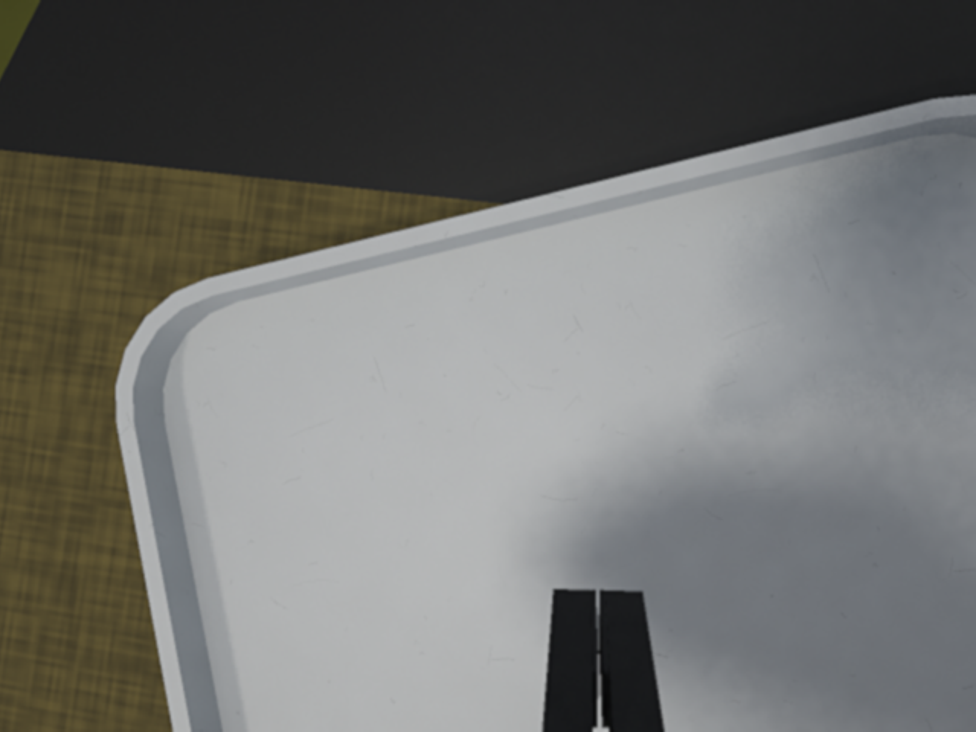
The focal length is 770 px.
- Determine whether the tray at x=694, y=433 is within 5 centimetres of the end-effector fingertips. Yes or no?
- no
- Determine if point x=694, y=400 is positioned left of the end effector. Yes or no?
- no
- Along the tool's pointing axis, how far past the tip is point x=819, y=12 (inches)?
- 4.4 inches
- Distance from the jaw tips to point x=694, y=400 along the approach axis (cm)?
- 8.2 centimetres
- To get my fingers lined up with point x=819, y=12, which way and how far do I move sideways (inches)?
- 2.8 inches to the right
